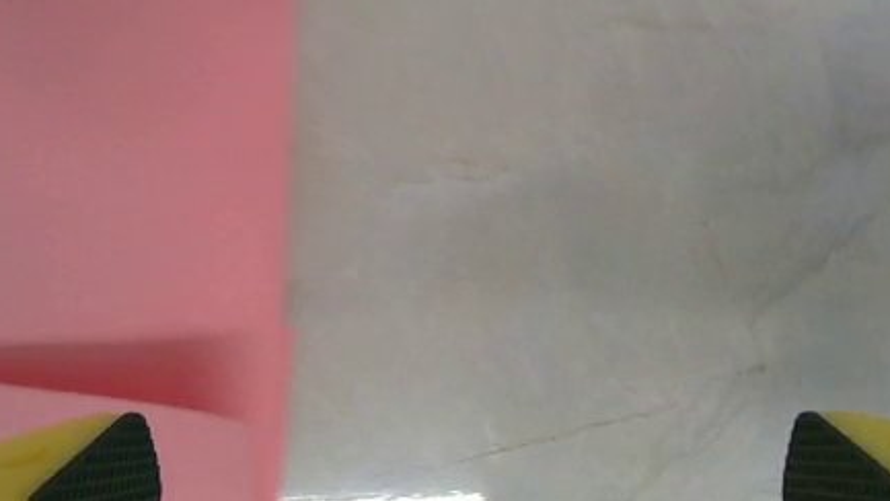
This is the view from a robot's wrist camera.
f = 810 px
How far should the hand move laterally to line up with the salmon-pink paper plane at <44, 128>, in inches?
3.7 in to the left
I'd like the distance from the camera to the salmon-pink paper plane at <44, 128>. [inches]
approximately 7.0 in
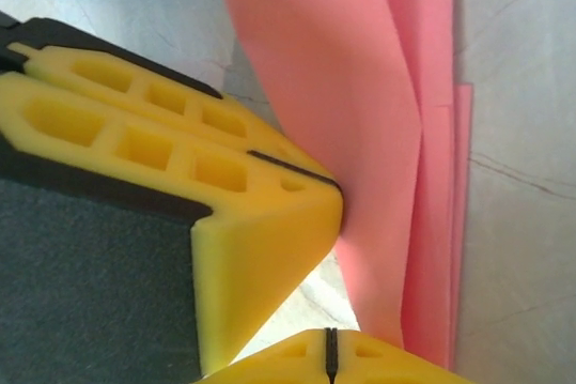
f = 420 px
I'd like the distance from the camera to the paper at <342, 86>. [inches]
approximately 3.3 in
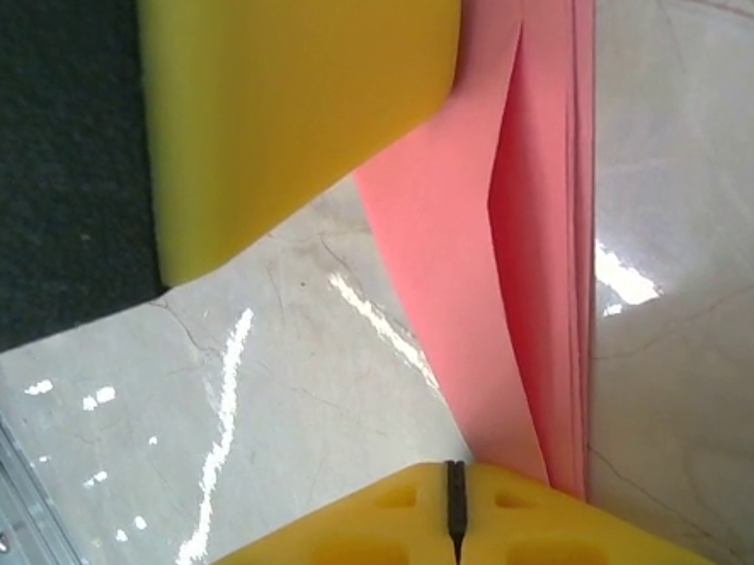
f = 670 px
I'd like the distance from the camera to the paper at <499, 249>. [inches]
approximately 3.1 in
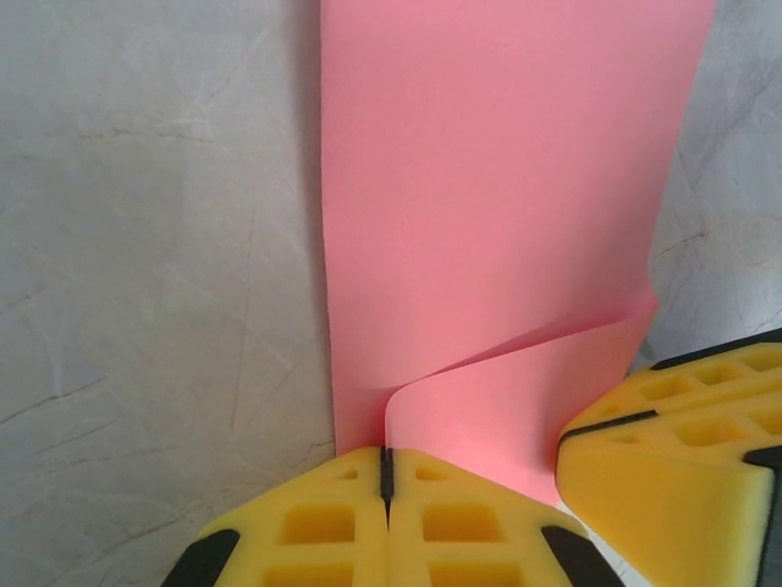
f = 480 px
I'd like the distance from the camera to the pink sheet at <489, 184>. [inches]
approximately 3.8 in
